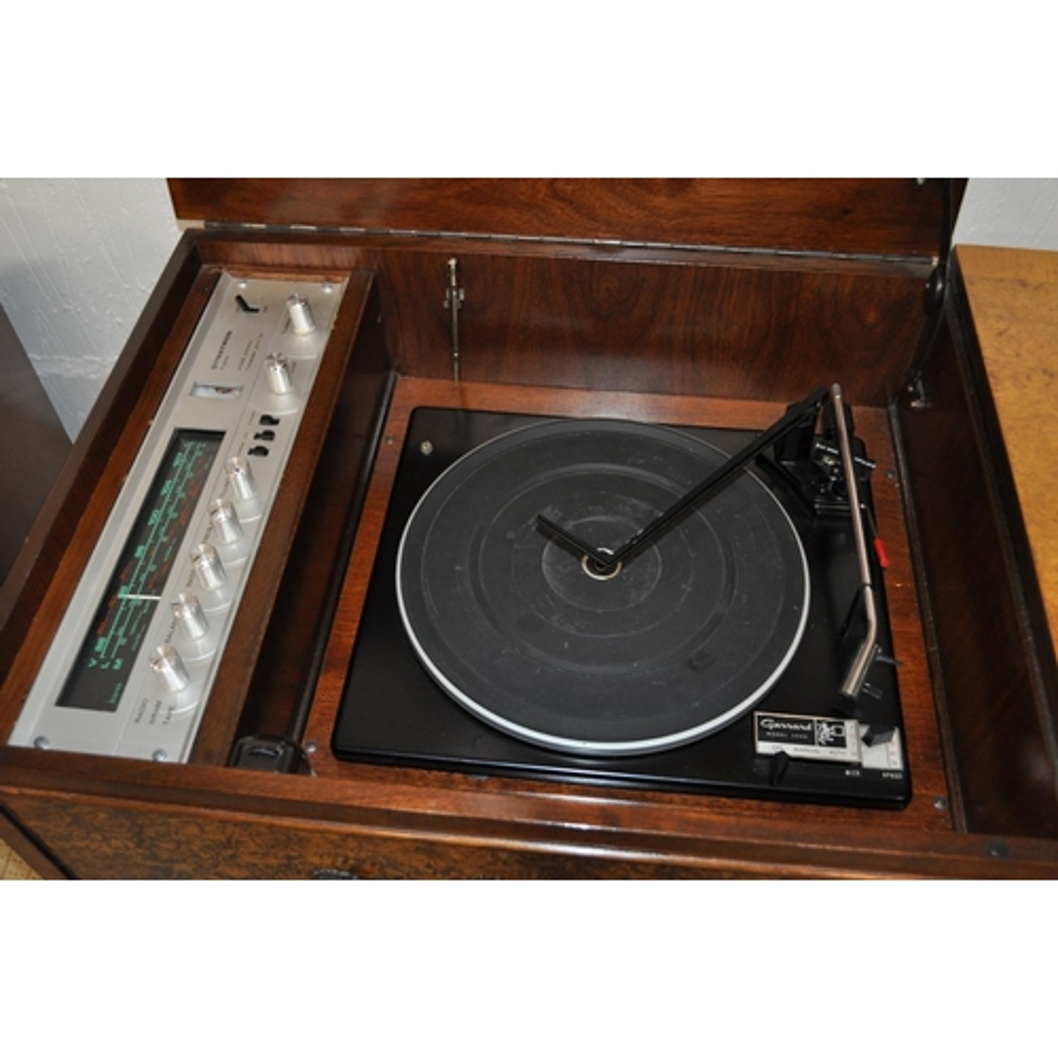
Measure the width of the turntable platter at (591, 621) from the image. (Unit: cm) 27.0 cm
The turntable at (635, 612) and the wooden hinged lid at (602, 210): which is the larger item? the wooden hinged lid
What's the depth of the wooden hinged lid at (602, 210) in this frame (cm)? 122.1 cm
